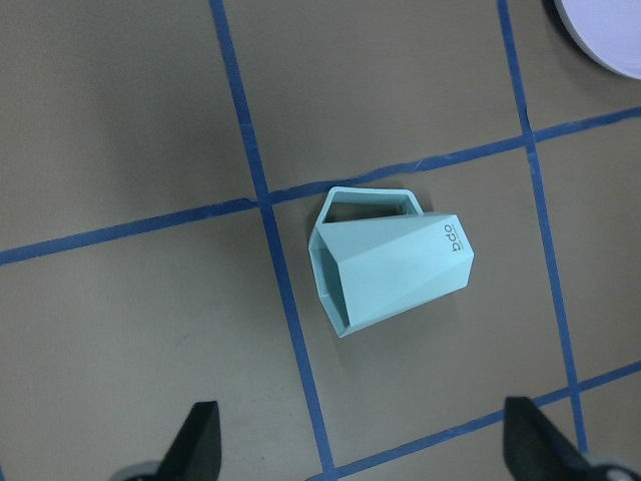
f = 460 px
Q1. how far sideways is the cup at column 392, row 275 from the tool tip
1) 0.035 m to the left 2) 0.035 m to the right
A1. 2) 0.035 m to the right

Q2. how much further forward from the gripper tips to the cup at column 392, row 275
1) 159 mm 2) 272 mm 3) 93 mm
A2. 1) 159 mm

